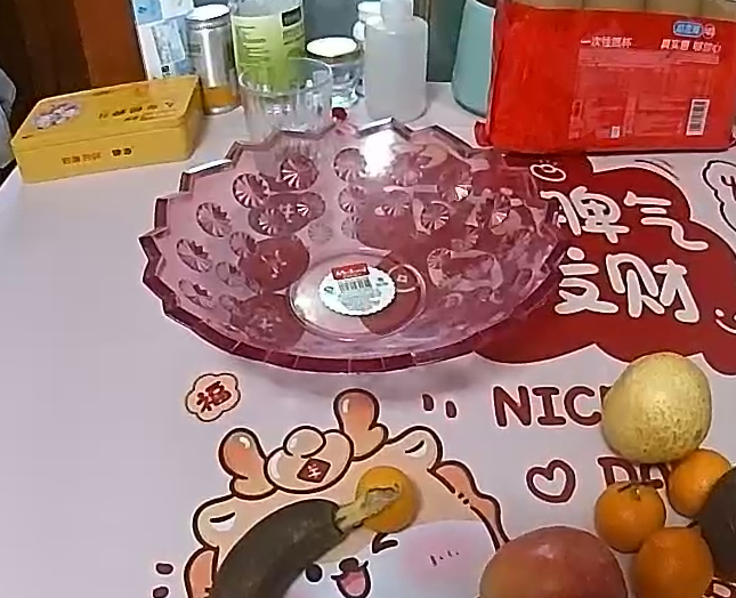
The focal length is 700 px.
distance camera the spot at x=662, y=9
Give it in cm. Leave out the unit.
57.8
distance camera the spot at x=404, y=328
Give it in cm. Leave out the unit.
47.0
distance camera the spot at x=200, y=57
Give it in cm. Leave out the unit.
68.9
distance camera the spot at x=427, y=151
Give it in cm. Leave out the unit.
54.6
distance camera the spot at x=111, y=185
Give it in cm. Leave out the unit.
63.1
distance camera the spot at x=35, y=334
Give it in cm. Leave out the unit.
48.4
